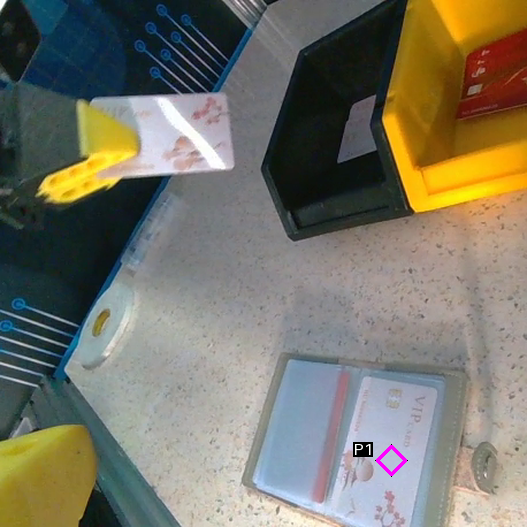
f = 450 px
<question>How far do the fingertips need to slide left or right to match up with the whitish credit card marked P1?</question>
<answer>Best guess: 4.6 centimeters to the right.</answer>
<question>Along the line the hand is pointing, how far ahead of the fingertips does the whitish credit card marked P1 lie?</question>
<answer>It's 12.1 centimeters.</answer>
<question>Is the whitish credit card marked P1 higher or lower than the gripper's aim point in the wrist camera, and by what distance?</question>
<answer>Should be 13.9 centimeters down.</answer>
